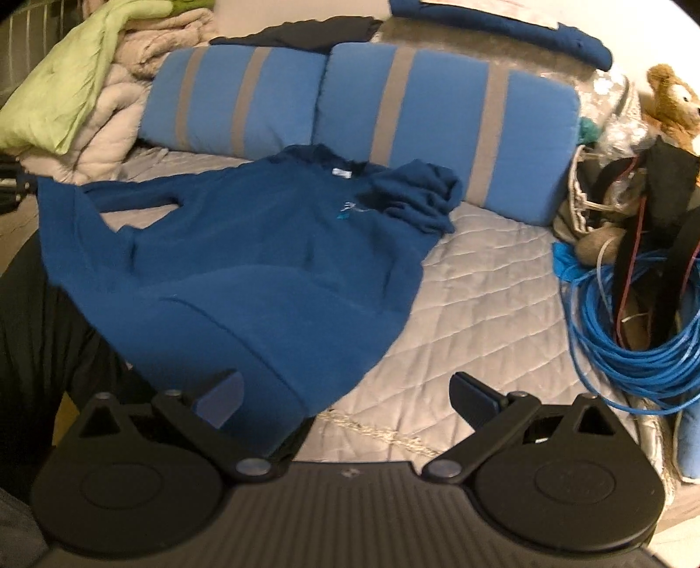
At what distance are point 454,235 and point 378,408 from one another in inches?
13.72

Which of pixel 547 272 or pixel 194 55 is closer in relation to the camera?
pixel 547 272

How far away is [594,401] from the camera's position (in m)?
0.070

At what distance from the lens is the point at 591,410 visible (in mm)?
69

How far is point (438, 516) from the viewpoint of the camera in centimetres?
4.3

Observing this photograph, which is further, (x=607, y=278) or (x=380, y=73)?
(x=380, y=73)

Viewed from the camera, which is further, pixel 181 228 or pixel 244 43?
pixel 244 43

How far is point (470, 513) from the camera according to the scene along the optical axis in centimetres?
4.3

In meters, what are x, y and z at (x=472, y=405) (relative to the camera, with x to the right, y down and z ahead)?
(0.044, 0.039, 0.106)

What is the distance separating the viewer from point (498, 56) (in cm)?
55.2

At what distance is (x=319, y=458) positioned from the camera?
0.963 ft

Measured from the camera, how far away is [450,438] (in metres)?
0.296

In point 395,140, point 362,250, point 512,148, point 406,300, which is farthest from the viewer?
point 395,140

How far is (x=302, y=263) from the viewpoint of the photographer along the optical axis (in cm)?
44.7

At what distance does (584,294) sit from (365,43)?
2.280ft

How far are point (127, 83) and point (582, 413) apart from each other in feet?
3.729

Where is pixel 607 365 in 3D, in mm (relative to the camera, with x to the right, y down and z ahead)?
(347, 93, 328)

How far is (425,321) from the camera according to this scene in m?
0.394

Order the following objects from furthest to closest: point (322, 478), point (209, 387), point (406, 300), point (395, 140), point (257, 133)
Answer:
point (257, 133), point (395, 140), point (406, 300), point (209, 387), point (322, 478)

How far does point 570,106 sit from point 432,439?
674 millimetres

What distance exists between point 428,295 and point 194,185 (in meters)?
0.507

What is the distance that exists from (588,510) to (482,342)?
361 mm

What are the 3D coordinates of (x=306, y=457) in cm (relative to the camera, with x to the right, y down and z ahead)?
(-4.1, 15.8, 29.1)
